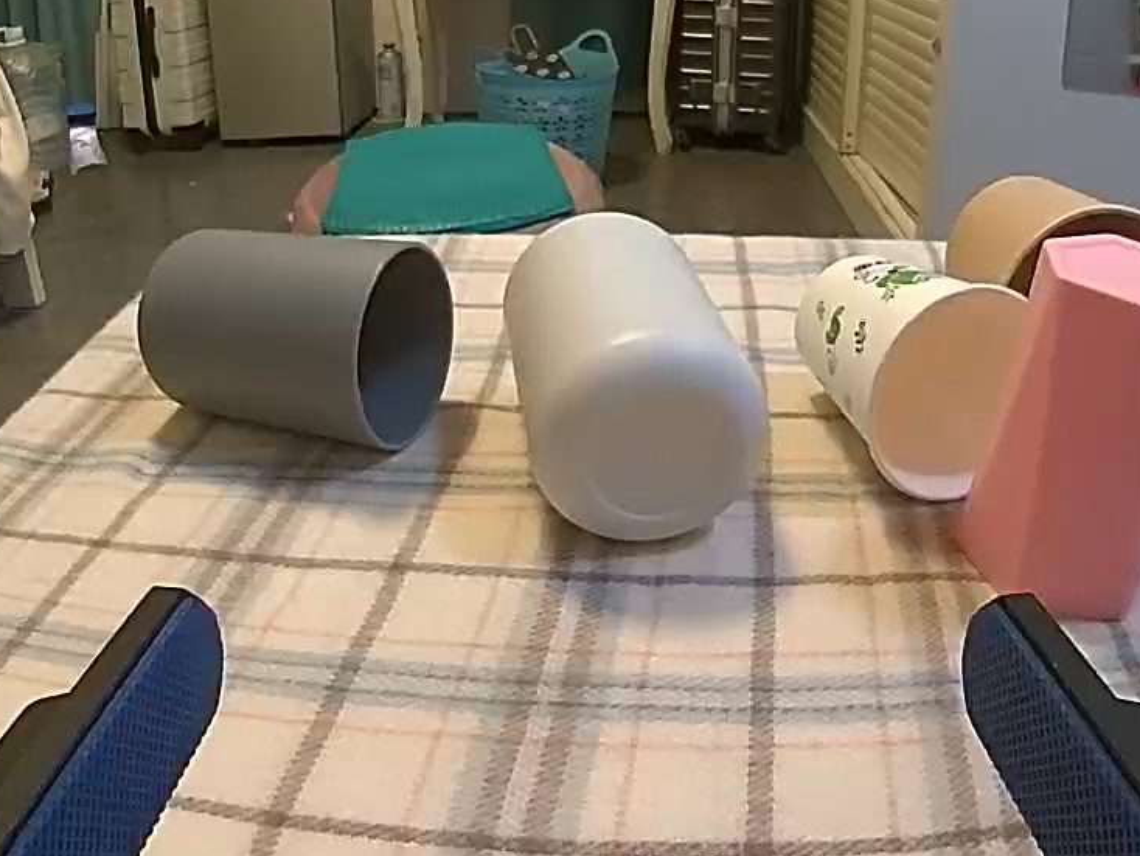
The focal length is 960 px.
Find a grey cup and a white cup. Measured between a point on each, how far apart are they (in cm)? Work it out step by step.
Grey cup: at (257, 325), depth ≈ 30.1 cm
White cup: at (914, 353), depth ≈ 27.3 cm
Gap across the image ≈ 20.6 cm
Depth gap = 30.1 - 27.3 = 2.8 cm
Total distance = sqrt(gap across the image^2 + depth gap^2) = sqrt(20.6^2 + 2.8^2) = 20.8 cm
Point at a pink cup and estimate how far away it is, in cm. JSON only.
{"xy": [1069, 507], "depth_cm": 22.9}
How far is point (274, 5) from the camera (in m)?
2.52
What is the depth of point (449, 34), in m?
2.73
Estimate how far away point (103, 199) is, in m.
2.33
